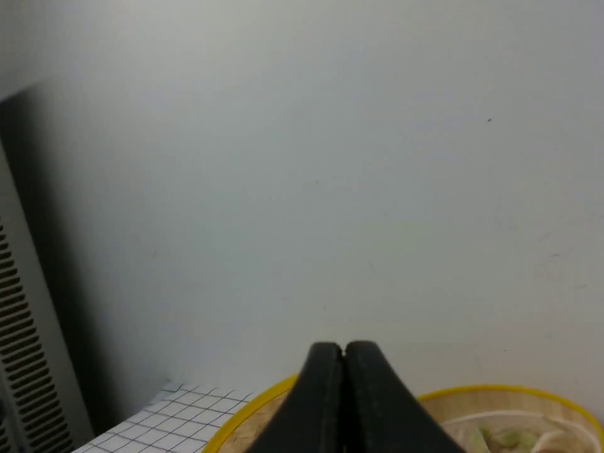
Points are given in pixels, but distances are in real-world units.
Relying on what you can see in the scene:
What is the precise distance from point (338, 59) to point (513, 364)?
0.430m

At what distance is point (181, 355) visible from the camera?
109.7cm

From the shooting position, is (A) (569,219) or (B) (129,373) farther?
(B) (129,373)

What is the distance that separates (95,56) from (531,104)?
2.336 feet

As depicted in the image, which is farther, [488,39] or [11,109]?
[11,109]

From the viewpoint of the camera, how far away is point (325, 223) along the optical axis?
0.782 meters

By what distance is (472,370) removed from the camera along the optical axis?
2.406ft

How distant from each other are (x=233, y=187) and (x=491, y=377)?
0.451 metres

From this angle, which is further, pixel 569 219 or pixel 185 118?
pixel 185 118

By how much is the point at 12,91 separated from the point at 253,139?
61.8 centimetres

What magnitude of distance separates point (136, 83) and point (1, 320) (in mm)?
533

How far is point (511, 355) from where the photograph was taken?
2.263ft

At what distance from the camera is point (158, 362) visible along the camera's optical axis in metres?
1.151

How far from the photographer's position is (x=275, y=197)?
820 millimetres

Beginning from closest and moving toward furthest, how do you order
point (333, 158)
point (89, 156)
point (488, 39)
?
1. point (488, 39)
2. point (333, 158)
3. point (89, 156)

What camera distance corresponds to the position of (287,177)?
0.795 m

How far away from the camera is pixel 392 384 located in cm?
9.2

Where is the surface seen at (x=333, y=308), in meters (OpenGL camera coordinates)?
(0.046, -0.121, -0.832)

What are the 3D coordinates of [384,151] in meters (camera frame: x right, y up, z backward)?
(0.100, 0.091, -0.691)

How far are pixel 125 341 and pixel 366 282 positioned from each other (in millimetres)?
639

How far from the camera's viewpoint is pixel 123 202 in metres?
1.047

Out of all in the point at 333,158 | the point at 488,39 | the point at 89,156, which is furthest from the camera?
the point at 89,156

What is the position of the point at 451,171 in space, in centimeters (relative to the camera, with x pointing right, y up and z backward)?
(17.0, 6.3, -64.6)
